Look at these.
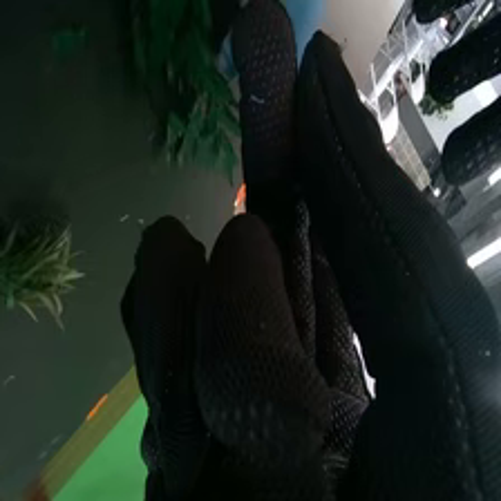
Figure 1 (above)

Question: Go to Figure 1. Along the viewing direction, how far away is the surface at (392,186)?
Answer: 0.063 m

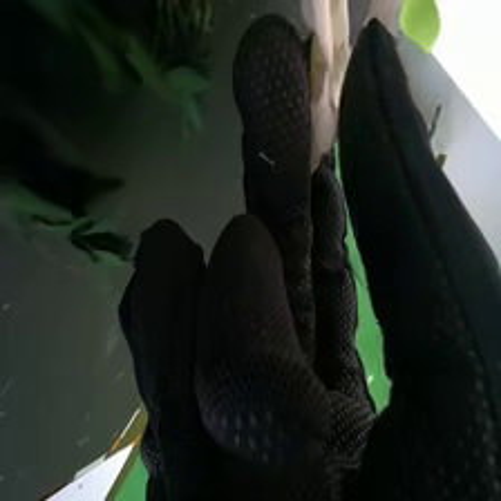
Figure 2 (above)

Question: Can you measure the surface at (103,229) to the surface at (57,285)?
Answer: 0.023 m

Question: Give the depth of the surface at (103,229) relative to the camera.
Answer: 0.118 m

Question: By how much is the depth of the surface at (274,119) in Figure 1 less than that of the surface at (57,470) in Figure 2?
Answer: 0.106 m

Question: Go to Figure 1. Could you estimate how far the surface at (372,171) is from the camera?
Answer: 0.065 m

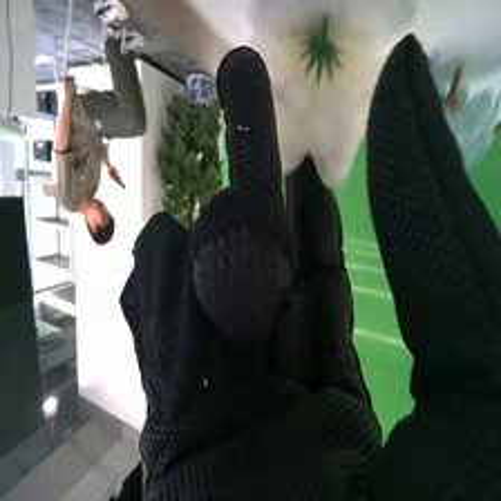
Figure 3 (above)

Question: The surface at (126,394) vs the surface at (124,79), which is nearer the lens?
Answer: the surface at (124,79)

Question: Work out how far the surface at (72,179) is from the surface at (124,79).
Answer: 0.576 m

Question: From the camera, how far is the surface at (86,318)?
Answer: 2.916 m

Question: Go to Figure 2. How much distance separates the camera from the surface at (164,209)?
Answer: 0.151 m

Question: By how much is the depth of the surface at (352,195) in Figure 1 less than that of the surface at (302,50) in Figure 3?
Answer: 0.053 m

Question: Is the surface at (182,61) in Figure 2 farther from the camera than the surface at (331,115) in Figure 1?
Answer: yes

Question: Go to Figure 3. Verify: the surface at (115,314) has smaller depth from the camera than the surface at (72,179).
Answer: no

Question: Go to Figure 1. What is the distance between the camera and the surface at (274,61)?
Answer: 0.074 m

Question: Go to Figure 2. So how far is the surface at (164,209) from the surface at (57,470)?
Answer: 0.142 m

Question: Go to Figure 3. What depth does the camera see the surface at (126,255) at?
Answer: 2.685 m

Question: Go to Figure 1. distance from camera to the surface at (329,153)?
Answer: 0.070 m

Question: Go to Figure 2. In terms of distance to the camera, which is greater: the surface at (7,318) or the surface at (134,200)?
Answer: the surface at (134,200)

